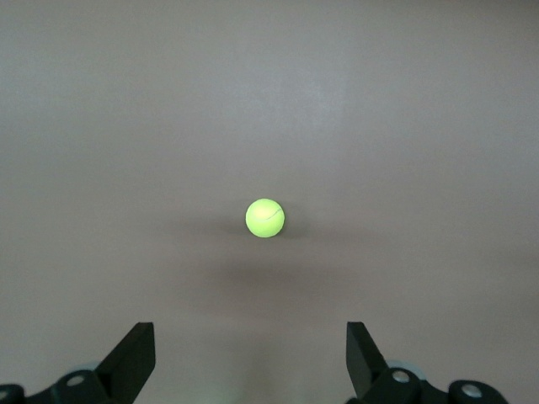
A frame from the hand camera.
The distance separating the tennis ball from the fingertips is 369 mm.
